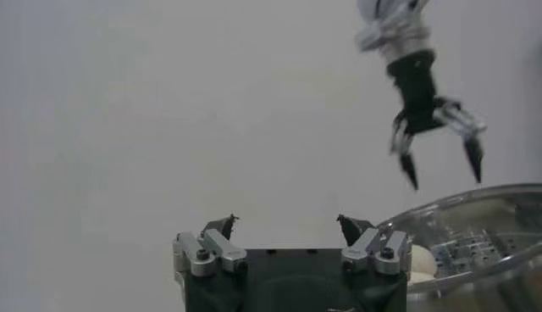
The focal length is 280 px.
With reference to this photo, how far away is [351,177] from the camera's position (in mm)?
720

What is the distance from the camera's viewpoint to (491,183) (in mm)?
749

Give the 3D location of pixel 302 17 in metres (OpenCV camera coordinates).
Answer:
(0.083, -0.382, 0.761)

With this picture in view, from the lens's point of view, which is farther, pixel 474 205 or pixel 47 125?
pixel 47 125

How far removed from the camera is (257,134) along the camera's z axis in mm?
714

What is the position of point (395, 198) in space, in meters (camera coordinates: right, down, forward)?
(0.321, 0.108, 0.721)

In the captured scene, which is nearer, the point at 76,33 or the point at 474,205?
the point at 474,205

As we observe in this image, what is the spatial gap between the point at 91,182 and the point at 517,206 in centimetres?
83.1

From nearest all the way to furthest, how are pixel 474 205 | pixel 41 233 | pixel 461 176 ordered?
1. pixel 474 205
2. pixel 41 233
3. pixel 461 176

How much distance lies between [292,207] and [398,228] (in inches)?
10.40

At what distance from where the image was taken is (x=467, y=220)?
45.6cm

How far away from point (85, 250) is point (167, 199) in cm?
22.0

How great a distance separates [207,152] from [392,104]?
1.673ft

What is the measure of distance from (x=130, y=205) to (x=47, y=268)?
9.09 inches

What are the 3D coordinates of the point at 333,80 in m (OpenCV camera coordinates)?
(0.164, -0.205, 0.750)

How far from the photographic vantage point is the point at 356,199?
713mm

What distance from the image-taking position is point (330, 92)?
745 millimetres

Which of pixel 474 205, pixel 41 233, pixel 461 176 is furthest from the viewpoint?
pixel 461 176

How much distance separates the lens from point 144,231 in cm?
66.8

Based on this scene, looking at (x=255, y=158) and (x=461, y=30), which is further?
(x=461, y=30)

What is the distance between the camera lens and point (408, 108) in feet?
1.32

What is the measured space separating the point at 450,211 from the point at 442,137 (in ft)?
1.18

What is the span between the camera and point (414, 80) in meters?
0.39
